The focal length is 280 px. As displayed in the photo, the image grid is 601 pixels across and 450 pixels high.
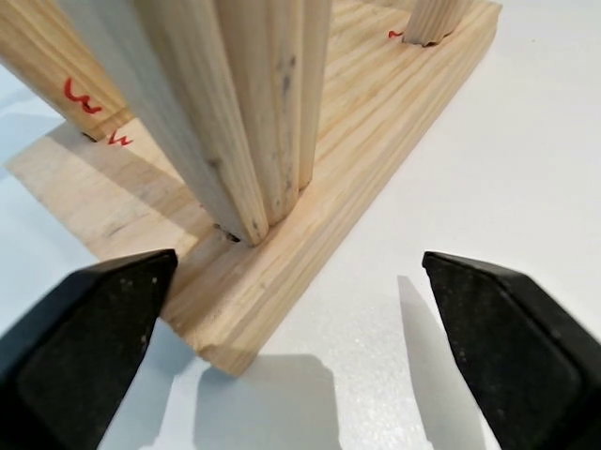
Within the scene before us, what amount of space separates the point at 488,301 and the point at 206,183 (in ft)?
0.235

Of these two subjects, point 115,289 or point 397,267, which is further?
point 397,267

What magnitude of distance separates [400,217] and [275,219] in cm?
6.7

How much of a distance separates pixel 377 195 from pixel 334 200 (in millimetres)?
49

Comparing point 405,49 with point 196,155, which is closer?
point 196,155

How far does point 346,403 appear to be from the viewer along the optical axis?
9.6 centimetres

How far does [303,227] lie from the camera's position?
0.095 metres

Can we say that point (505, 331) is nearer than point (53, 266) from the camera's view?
Yes

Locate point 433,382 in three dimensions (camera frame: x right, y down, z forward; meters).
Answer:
(0.045, 0.047, 0.096)

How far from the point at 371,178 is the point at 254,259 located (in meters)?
0.058

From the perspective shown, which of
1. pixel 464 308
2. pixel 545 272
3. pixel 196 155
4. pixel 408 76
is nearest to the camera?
pixel 196 155

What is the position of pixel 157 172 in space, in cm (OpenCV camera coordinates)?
(-6.1, -3.0, 12.2)

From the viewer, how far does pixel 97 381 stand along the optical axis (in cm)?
6.4

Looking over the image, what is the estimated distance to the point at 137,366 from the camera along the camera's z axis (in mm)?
78

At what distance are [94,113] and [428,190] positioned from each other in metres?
0.168

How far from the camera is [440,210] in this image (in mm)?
132

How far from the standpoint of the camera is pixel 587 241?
117 mm

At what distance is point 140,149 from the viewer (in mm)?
131

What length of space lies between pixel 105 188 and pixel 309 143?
0.092 m

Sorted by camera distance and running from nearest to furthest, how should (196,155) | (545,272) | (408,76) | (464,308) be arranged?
1. (196,155)
2. (464,308)
3. (545,272)
4. (408,76)

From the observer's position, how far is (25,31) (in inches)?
4.11

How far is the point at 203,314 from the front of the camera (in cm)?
8.4

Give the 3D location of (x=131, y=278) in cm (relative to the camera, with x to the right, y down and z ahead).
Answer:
(-4.4, 1.0, 7.5)
